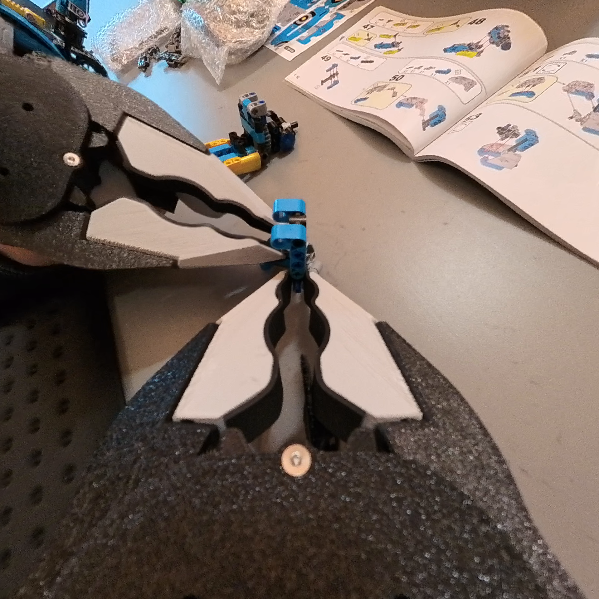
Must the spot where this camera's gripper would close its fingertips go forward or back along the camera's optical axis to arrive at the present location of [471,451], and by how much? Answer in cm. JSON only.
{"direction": "back", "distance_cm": 9.6}

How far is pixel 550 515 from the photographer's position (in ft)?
0.346

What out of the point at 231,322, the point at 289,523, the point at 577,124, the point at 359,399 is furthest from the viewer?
the point at 577,124

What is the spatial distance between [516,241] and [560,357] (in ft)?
0.223

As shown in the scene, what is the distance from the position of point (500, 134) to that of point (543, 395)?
0.158 m

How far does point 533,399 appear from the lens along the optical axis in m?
0.121

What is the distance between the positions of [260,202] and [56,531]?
0.708 ft

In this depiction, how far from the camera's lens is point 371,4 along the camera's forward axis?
0.281 meters

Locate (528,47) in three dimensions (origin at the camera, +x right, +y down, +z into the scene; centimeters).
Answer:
(16.8, -18.4, 18.4)

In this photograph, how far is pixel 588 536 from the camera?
10.1 centimetres

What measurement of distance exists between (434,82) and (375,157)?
64mm

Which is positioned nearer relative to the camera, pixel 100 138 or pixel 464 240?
pixel 100 138

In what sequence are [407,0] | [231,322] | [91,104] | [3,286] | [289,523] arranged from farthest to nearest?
[407,0], [3,286], [91,104], [231,322], [289,523]

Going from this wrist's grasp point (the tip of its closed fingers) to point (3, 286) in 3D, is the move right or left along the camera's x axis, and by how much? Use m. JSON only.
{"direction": "left", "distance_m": 0.248}

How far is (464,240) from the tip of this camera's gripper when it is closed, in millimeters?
107

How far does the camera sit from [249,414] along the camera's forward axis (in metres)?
0.067

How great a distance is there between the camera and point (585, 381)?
0.118 meters

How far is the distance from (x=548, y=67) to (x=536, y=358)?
0.650 feet

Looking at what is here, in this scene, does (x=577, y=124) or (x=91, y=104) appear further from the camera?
(x=577, y=124)

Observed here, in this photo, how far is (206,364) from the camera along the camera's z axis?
0.256ft

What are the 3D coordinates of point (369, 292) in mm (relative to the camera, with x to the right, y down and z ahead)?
(45, -4, 162)

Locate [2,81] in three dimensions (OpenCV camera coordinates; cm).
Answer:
(-12.5, -9.1, 10.5)

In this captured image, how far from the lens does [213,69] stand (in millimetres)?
296

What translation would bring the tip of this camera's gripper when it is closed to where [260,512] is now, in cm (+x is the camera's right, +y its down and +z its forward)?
(-0.6, 5.3, -10.8)

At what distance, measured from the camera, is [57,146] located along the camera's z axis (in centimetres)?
11.2

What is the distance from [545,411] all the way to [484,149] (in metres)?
0.155

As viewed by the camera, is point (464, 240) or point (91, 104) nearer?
point (91, 104)
